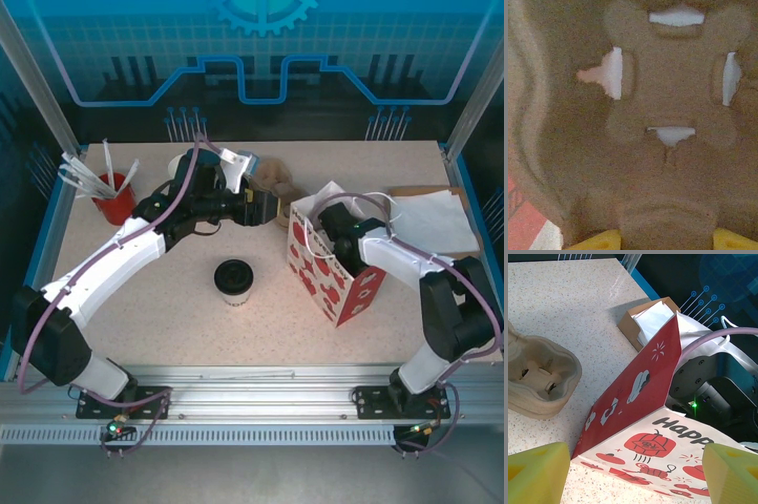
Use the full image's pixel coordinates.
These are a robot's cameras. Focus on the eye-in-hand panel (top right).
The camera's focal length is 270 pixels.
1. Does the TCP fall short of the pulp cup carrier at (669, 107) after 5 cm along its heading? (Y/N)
N.
